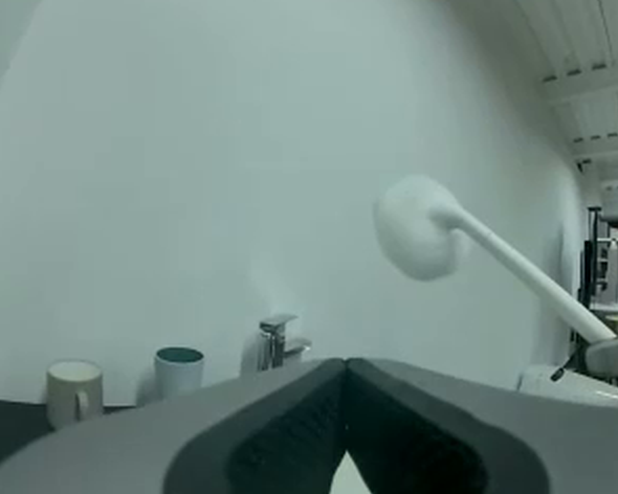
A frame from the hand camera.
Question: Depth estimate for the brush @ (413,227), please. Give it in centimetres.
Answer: 32 cm

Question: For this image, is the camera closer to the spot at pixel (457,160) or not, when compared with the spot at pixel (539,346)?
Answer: Yes

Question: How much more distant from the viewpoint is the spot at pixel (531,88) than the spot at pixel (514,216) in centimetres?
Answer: 34 cm

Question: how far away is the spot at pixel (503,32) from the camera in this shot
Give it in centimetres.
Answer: 172 cm

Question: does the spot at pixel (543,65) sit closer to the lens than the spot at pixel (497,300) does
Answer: No

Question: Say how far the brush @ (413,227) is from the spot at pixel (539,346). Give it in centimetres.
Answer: 250 cm

